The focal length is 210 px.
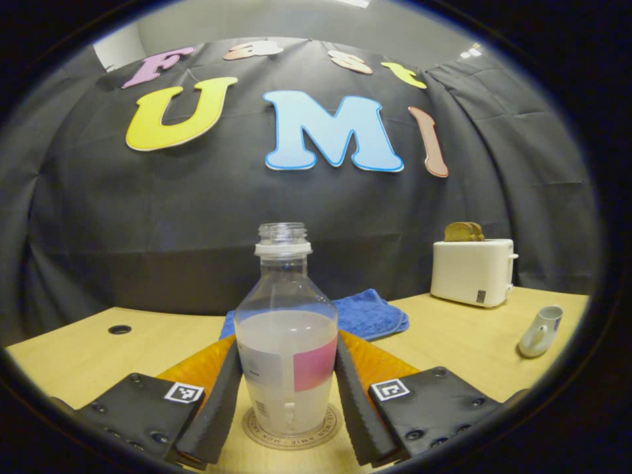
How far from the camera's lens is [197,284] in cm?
41.1

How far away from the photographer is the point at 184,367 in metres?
0.073

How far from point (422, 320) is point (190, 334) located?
470mm

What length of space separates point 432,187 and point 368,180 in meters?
0.236

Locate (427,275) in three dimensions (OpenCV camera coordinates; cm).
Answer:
(33.9, 12.6, 55.9)

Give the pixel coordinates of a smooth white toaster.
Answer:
[474,272]

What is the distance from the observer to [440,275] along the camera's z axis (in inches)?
19.10

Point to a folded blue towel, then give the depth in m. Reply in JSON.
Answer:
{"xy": [370, 314], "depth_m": 0.373}

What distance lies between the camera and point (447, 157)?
24.46 inches

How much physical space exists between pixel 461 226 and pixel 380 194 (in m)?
0.237

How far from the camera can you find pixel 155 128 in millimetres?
381

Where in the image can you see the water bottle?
[287,342]

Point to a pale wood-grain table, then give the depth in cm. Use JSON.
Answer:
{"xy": [438, 335], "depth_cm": 29.1}

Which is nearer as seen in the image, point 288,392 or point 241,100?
point 288,392

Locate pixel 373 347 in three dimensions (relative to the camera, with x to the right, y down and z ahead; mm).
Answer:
(38, 75, 108)

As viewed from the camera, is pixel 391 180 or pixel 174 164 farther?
pixel 391 180

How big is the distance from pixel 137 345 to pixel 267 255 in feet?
1.216

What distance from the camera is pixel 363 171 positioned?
518mm

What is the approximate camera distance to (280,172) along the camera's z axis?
1.518ft

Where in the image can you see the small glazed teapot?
[539,323]

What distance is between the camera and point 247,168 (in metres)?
0.444

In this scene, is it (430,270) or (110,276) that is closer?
(110,276)
